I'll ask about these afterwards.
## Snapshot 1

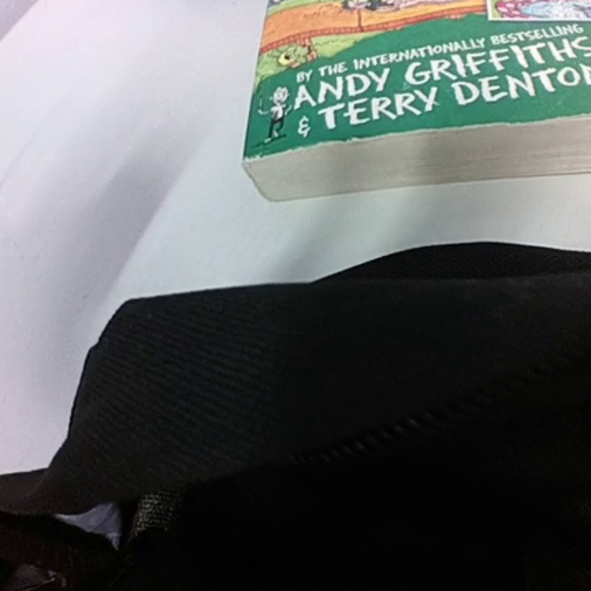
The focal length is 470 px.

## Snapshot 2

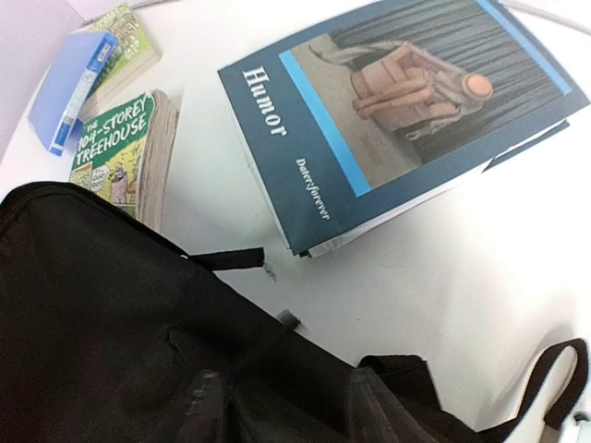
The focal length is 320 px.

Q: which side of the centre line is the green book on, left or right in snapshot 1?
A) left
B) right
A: B
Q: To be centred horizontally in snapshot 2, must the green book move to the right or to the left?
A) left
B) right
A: B
